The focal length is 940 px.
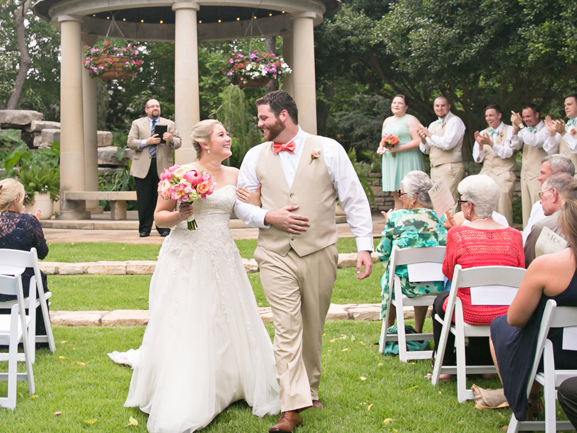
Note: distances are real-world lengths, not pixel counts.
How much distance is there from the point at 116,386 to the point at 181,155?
8.29 metres

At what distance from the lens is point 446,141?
1405 centimetres

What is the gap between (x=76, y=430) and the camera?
588 cm

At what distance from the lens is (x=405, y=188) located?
7.90 meters

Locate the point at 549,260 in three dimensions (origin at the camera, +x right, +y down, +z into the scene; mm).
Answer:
(1390, 222, 5282)

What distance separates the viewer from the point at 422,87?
81.9 ft

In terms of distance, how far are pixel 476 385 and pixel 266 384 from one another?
1.46 metres

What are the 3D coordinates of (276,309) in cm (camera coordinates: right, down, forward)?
(-9, 58, 605)

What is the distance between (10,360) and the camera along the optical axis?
6.19 m

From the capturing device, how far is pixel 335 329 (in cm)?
901

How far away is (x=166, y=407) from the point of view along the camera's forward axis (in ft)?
19.3

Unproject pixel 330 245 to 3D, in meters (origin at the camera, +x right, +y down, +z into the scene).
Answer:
(0.26, 0.18, 6.20)

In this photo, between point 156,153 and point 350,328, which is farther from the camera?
point 156,153

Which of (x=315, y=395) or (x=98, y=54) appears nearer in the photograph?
(x=315, y=395)

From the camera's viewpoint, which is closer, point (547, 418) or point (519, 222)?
point (547, 418)

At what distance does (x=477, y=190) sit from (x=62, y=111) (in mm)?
11348

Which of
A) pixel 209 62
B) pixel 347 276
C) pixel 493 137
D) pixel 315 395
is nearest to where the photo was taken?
pixel 315 395

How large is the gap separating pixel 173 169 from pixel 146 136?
8.55 metres

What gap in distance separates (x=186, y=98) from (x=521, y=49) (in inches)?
224

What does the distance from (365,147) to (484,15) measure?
26.9 ft

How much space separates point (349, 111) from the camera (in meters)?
25.3

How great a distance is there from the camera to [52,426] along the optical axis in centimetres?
593

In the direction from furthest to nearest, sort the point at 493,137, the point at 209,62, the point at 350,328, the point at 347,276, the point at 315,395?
the point at 209,62
the point at 493,137
the point at 347,276
the point at 350,328
the point at 315,395
